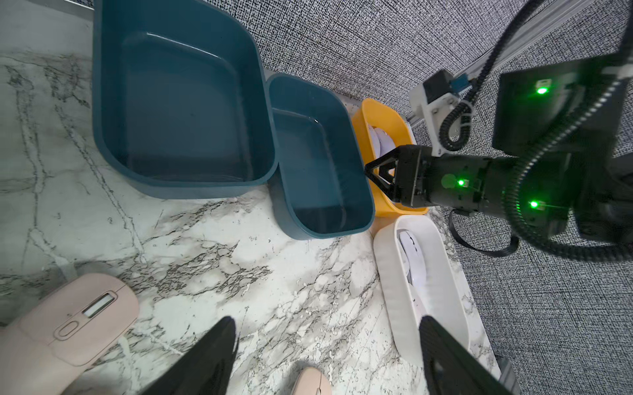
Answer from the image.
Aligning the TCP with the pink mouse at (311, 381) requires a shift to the left.
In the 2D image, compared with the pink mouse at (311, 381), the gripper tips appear higher.
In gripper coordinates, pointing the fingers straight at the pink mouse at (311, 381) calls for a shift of 13 mm left and 206 mm down.
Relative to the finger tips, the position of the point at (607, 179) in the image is higher.
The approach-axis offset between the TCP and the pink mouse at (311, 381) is 80 mm.
